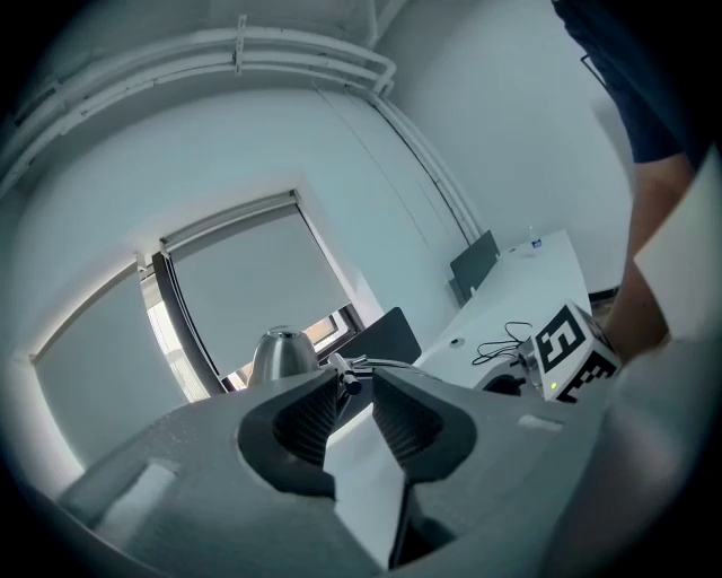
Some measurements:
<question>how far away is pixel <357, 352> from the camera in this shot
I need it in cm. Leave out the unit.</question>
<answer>55</answer>
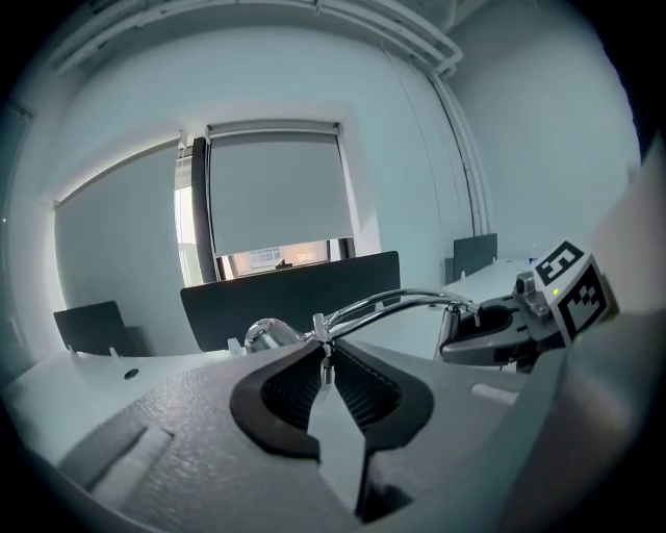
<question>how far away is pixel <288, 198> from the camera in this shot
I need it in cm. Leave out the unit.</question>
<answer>73</answer>
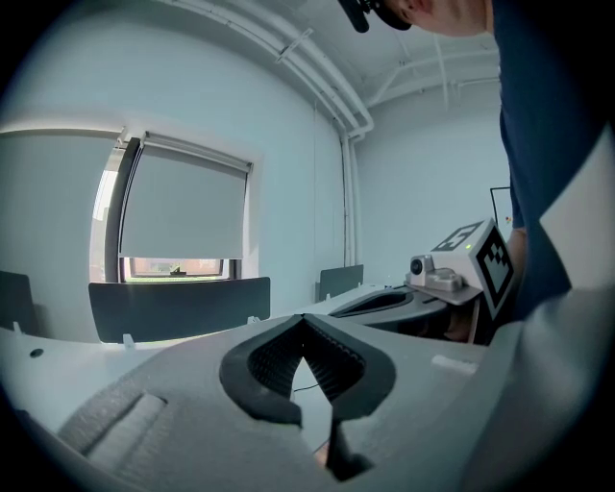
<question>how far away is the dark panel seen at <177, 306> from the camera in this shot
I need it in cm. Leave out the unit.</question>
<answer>43</answer>
